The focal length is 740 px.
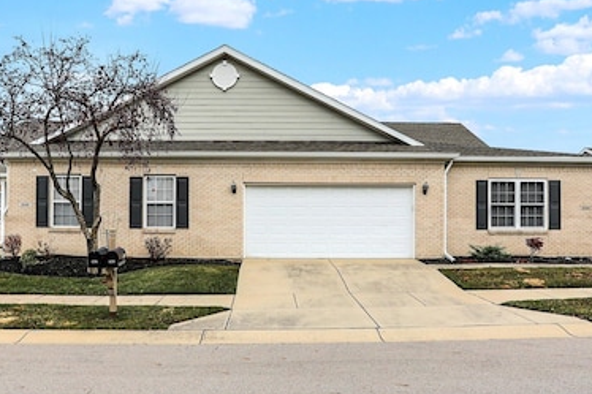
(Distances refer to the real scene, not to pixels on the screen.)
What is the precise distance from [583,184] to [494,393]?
596 inches

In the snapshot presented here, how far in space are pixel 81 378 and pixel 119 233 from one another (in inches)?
472

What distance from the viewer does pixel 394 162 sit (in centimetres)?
1997

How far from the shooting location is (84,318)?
39.1ft

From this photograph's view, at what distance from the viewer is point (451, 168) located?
20.6m

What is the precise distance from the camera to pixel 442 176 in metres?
20.0

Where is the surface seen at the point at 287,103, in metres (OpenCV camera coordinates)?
(-0.26, -2.75, 21.68)

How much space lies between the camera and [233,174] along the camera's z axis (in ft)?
64.6

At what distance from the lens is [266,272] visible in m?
17.3

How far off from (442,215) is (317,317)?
831 cm

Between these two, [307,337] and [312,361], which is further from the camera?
[307,337]

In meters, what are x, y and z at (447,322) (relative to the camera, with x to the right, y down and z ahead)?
(2.45, 2.03, 12.25)

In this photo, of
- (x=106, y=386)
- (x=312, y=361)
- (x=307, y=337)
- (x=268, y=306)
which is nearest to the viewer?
(x=106, y=386)

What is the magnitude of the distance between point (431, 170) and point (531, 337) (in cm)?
960

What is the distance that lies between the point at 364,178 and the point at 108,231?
22.9 ft

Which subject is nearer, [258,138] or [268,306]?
[268,306]

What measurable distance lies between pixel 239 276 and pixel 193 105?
6742 millimetres

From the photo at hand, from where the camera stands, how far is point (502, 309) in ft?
43.5

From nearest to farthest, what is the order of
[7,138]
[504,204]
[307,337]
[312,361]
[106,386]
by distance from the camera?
[106,386], [312,361], [307,337], [7,138], [504,204]

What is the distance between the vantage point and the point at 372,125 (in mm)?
21390

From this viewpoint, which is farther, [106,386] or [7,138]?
[7,138]

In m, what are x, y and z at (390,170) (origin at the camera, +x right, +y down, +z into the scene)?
(2.52, -0.73, 19.99)

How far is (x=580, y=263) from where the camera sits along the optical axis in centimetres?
1974
